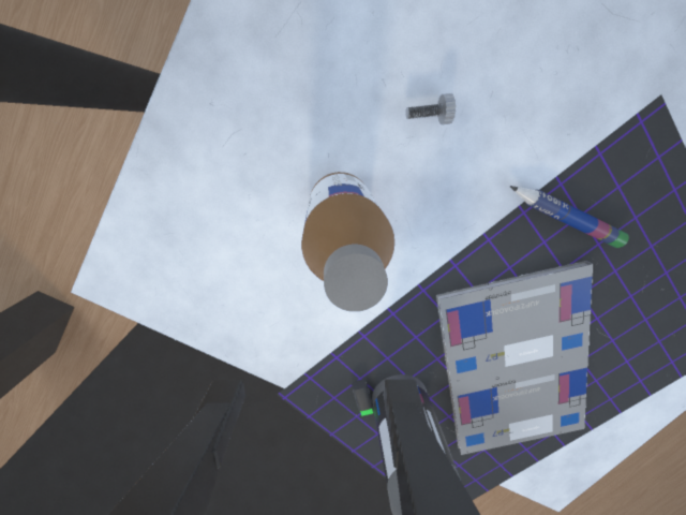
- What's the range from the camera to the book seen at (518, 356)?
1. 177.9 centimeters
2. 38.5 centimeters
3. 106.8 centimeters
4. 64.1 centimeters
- 2. 38.5 centimeters
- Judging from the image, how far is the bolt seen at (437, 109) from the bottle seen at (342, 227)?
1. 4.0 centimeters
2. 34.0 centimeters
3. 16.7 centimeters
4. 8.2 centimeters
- 3. 16.7 centimeters
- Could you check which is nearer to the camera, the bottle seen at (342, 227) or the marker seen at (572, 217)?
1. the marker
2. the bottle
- 2. the bottle
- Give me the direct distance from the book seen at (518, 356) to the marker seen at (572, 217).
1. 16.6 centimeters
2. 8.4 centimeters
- 1. 16.6 centimeters
